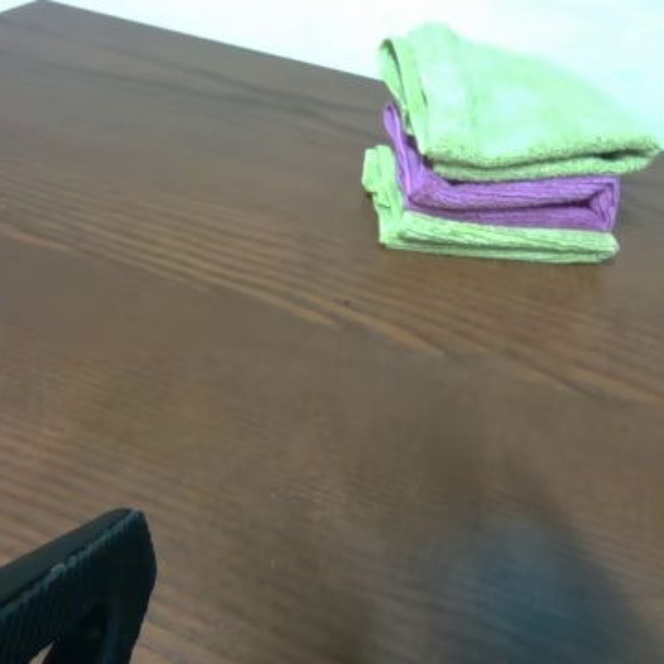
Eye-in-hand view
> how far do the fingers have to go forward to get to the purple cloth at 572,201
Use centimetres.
30.6 cm
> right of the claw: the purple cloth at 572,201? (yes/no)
yes
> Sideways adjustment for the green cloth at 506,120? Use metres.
0.049 m to the right
